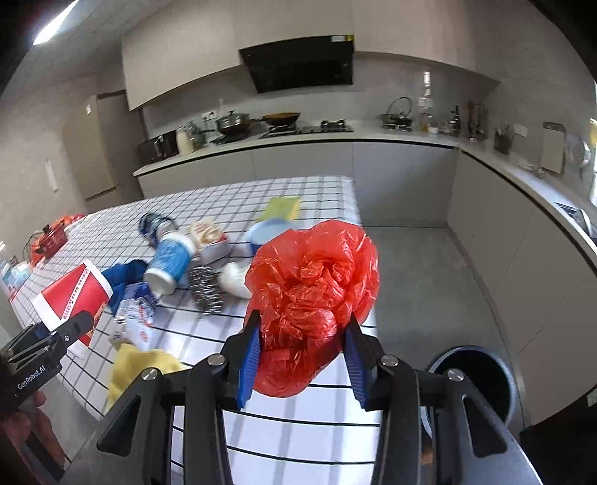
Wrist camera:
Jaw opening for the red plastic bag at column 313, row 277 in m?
About 0.060 metres.
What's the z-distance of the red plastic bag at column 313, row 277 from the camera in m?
About 0.101 metres.
